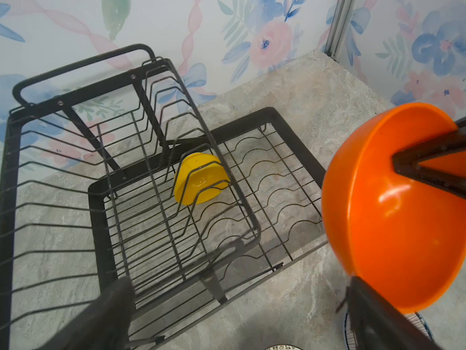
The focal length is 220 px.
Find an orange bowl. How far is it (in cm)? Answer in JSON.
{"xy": [399, 226], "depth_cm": 16.7}
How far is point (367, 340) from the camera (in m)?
0.080
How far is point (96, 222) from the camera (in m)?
0.401
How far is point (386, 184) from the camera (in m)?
0.175
